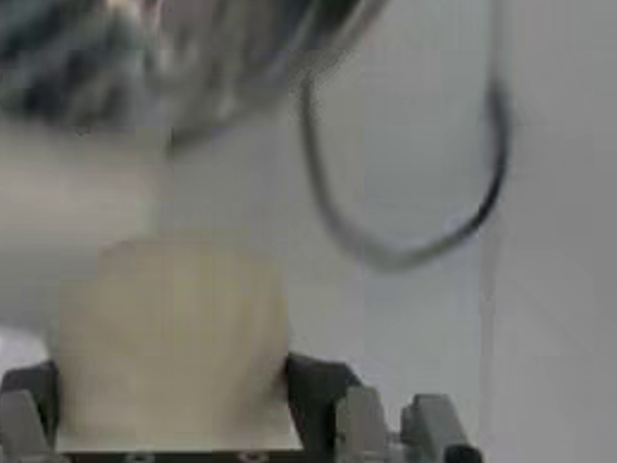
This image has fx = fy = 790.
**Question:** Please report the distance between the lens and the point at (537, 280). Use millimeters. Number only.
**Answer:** 622

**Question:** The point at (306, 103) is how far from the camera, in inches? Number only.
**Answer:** 21.7

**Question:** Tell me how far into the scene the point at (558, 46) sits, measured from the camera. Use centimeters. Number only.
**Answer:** 64.0

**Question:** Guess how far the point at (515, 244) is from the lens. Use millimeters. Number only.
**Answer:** 616

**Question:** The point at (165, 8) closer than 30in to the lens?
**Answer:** yes

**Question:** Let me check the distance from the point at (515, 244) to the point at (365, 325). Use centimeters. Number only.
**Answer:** 13.4

